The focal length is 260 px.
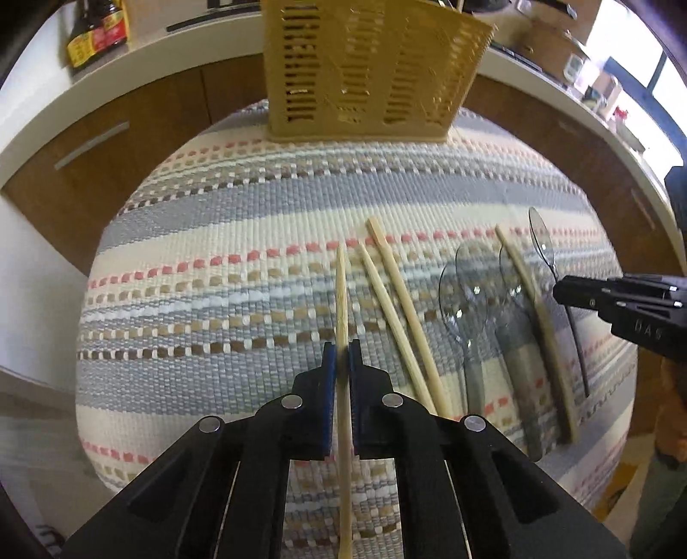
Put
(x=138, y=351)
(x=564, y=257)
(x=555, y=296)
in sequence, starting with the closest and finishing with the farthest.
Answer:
(x=138, y=351), (x=555, y=296), (x=564, y=257)

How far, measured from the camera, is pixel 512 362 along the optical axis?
15.0cm

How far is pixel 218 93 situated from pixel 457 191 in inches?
11.57

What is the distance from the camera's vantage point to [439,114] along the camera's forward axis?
0.20 meters

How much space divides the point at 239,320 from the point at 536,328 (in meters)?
0.21

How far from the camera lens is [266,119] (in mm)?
226

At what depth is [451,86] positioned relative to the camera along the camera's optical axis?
0.17 metres

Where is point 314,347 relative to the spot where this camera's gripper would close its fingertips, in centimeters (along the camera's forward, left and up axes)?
(1.3, 1.6, 0.0)

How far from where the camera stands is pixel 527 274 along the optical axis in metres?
0.18

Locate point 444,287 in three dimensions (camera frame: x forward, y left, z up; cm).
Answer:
(16.7, -6.7, -0.2)

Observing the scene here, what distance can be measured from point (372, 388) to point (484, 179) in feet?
0.78

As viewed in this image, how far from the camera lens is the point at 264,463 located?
0.05m

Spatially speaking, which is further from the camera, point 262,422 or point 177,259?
point 177,259

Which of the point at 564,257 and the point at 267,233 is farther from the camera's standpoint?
the point at 564,257

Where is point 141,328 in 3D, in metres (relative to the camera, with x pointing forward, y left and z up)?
(0.134, 0.133, -0.028)

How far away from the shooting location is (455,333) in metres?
0.15

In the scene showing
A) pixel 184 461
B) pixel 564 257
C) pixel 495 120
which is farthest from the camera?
pixel 495 120

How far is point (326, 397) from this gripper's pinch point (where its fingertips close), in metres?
0.06

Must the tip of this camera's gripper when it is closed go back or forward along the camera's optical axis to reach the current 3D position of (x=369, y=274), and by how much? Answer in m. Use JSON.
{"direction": "forward", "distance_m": 0.033}

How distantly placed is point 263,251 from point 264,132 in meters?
0.14

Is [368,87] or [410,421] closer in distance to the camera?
[410,421]

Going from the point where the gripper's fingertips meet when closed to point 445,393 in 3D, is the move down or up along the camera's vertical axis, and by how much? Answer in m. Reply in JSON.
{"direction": "down", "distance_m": 0.029}

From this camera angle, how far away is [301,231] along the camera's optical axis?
6.83 inches

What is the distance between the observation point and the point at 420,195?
0.20m

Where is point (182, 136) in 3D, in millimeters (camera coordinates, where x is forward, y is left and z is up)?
(260, 213, 197)

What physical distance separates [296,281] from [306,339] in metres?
0.04

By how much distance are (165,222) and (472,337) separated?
0.781ft
